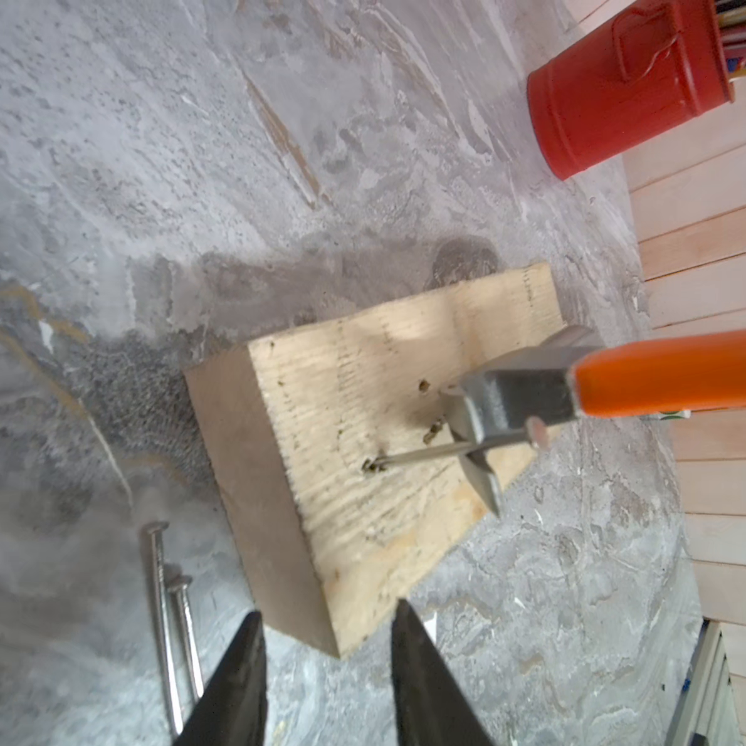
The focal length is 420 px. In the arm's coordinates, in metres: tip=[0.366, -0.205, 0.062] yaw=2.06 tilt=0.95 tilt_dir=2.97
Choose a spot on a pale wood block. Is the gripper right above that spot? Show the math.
Pale wood block: pixel (364, 496)
Spot straight below the gripper: (288, 608)
Gap right in the image: about 0.017 m
Gap up in the image: about 0.026 m
Image right, in the arm's axes = (cos(yaw), sin(yaw)) = (cos(2.06), sin(2.06)) = (-0.470, 0.883)
Image up, in the arm's axes = (-sin(yaw), cos(yaw)) = (-0.883, -0.470)
Move = gap right * image right + gap up * image up = 0.017 * (-0.470, 0.883) + 0.026 * (-0.883, -0.470) = (-0.031, 0.003) m
Target = tip + move = (0.366, -0.205) + (-0.031, 0.003) = (0.335, -0.202) m
Distance to move = sqrt((-0.031)^2 + 0.003^2) = 0.031 m
Lined up (within 0.02 m)? 0.031 >= 0.02, so no
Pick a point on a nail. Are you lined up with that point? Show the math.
Nail: pixel (429, 450)
Spot straight below the gripper: (288, 608)
Gap right in the image: about 0.036 m
Gap up in the image: about 0.038 m
Image right, in the arm's axes = (cos(yaw), sin(yaw)) = (cos(2.06), sin(2.06)) = (-0.470, 0.883)
Image up, in the arm's axes = (-sin(yaw), cos(yaw)) = (-0.883, -0.470)
Move = gap right * image right + gap up * image up = 0.036 * (-0.470, 0.883) + 0.038 * (-0.883, -0.470) = (-0.050, 0.014) m
Target = tip + move = (0.366, -0.205) + (-0.050, 0.014) = (0.316, -0.191) m
Distance to move = sqrt((-0.050)^2 + 0.014^2) = 0.052 m
Lined up (within 0.02 m)? 0.052 >= 0.02, so no
